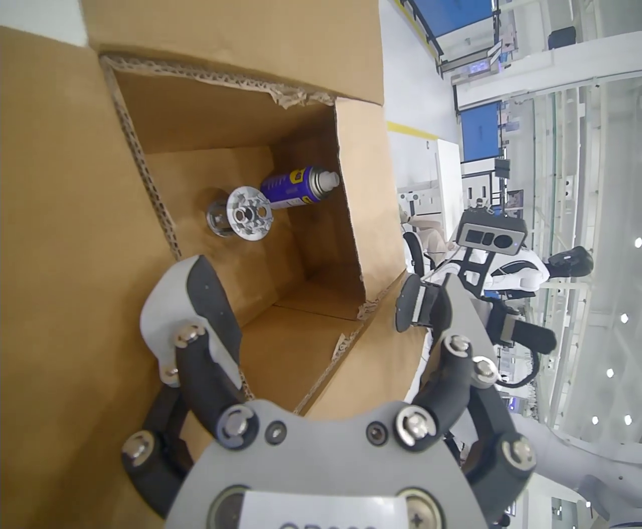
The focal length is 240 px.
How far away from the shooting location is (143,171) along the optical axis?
0.101 m

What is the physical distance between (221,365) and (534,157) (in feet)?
23.630

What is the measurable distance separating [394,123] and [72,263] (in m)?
3.023

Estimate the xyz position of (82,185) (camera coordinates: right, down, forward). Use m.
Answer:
(-0.087, -0.028, 0.079)

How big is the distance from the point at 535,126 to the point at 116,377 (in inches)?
288.10

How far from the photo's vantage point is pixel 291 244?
0.396 m

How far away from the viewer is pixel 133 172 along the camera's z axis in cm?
9.5

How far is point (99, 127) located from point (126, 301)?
0.069m

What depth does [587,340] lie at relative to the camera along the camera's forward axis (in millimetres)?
4858

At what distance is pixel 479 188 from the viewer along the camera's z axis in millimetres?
2512

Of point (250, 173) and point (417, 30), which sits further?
point (417, 30)

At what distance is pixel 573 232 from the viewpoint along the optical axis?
493.7cm

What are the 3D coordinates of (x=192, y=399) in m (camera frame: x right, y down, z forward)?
(-0.037, 0.037, 0.063)

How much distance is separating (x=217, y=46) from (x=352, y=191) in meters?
0.156

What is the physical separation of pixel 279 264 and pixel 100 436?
0.960 feet

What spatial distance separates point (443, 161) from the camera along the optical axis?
4.569 ft

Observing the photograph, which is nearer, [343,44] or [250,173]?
[343,44]

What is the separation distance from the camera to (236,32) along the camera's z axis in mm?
123

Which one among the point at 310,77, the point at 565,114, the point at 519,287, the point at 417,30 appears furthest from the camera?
the point at 565,114

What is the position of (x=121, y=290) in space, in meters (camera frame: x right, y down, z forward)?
(-0.085, 0.011, 0.095)

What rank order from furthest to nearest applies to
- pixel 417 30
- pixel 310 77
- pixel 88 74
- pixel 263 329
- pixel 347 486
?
1. pixel 417 30
2. pixel 263 329
3. pixel 310 77
4. pixel 88 74
5. pixel 347 486

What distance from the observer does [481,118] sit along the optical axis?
16.160ft

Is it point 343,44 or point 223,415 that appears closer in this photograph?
point 223,415
